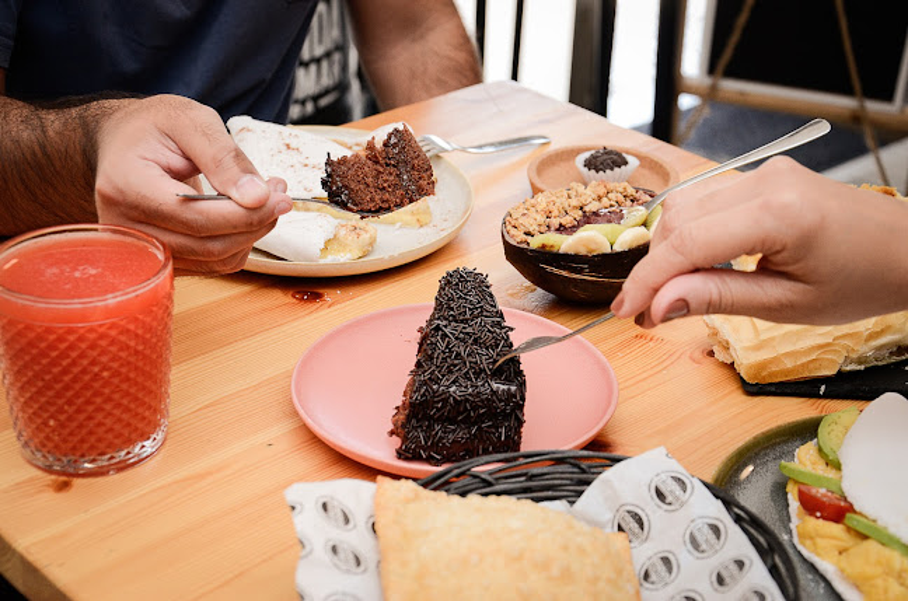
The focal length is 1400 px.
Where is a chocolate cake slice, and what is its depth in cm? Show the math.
Pixel: (461, 378)
Endpoints: (451, 460), (475, 271)
Apparent span = √((475 - 451)² + (460 - 271)²) = 191 px
Real span ≈ 11.3 cm
Distance = focal length · real span / apparent span = 1400 · 11.3 / 191 = 82.8 cm
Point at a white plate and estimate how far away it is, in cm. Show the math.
Pixel: (387, 237)
Endpoints: (250, 271), (471, 192)
Apparent span = √((471 - 250)² + (271 - 192)²) = 235 px
Real span ≈ 18.1 cm
Distance = focal length · real span / apparent span = 1400 · 18.1 / 235 = 107.8 cm
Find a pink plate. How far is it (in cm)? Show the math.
Pixel: (383, 370)
Endpoints: (290, 384), (615, 387)
Apparent span = √((615 - 290)² + (387 - 384)²) = 325 px
Real span ≈ 20.6 cm
Distance = focal length · real span / apparent span = 1400 · 20.6 / 325 = 88.7 cm
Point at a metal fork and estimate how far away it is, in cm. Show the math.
Pixel: (303, 199)
Endpoints: (180, 194), (398, 208)
Apparent span = √((398 - 180)² + (208 - 194)²) = 218 px
Real span ≈ 17.3 cm
Distance = focal length · real span / apparent span = 1400 · 17.3 / 218 = 111.1 cm
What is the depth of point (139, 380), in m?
0.810
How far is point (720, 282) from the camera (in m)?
0.757
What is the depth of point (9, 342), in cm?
78.4
